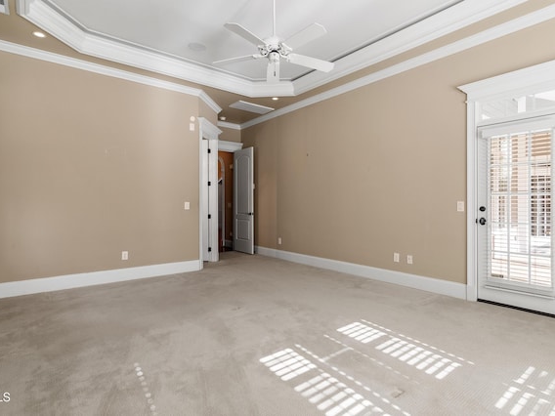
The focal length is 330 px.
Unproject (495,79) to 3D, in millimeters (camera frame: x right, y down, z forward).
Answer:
(2393, -1407, 3461)

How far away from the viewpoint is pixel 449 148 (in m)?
3.93

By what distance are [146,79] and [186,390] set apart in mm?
4643

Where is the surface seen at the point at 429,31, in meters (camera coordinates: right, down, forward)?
(1.78, -2.06, 3.73)

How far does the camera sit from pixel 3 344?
2728 mm

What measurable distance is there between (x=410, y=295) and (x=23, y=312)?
14.1ft

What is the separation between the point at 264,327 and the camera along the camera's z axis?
2.99 metres

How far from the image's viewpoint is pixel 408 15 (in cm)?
363

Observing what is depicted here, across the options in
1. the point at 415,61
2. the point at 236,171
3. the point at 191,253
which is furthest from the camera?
the point at 236,171

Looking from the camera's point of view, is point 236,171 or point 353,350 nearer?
point 353,350

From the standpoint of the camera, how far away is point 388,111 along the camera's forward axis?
462cm

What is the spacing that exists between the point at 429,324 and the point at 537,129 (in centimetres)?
226

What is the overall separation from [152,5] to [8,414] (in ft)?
12.4

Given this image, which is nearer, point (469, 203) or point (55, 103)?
point (469, 203)

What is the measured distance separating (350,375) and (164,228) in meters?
4.02

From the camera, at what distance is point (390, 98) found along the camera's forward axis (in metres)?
4.59

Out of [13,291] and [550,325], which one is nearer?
[550,325]

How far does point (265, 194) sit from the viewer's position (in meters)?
7.16

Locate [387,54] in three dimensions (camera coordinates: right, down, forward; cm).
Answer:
(146, -204, 425)

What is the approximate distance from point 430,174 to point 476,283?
4.70 ft

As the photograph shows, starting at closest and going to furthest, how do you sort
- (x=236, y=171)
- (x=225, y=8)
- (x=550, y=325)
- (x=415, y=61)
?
1. (x=550, y=325)
2. (x=225, y=8)
3. (x=415, y=61)
4. (x=236, y=171)

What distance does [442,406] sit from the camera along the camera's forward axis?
1788 millimetres

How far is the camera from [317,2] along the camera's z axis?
3.44 meters
